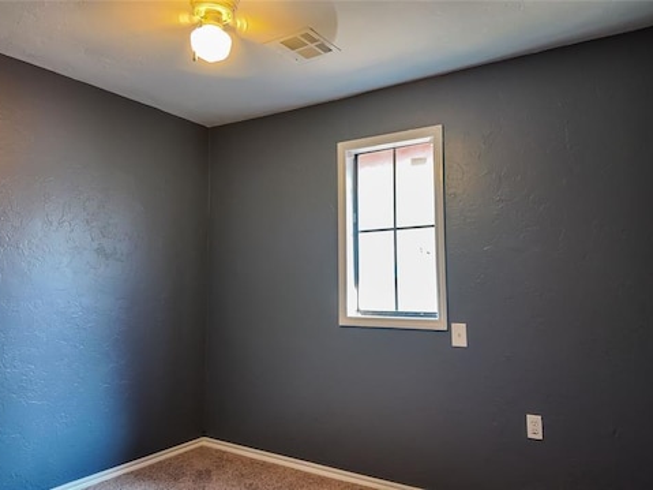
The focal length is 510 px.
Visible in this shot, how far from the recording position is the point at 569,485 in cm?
253

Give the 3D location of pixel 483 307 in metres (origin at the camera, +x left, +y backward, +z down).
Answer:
(-0.84, -2.80, 0.34)

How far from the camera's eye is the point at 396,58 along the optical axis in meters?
2.77

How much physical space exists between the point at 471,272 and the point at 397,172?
2.59 feet

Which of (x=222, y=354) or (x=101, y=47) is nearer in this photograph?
(x=101, y=47)

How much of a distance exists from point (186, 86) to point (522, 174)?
2.03 metres

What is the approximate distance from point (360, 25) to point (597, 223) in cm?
149

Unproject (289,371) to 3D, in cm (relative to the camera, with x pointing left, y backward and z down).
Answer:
(25, -342, 85)

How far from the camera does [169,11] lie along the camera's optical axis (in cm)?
225

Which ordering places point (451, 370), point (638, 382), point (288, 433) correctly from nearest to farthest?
point (638, 382) → point (451, 370) → point (288, 433)

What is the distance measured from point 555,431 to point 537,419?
0.09m

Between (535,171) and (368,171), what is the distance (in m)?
1.03

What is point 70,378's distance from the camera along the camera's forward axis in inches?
114

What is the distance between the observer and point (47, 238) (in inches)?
111

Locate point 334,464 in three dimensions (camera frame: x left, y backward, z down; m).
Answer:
(-0.05, -3.18, 1.36)

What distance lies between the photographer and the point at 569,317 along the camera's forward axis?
2.58 meters

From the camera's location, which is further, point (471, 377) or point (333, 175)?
point (333, 175)

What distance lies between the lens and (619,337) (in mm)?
2468

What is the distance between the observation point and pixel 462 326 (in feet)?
9.33

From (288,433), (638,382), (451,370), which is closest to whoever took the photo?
(638,382)

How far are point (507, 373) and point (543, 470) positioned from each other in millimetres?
485

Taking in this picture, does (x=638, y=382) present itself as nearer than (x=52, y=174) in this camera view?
Yes

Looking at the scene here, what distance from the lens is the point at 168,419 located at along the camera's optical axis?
348 centimetres
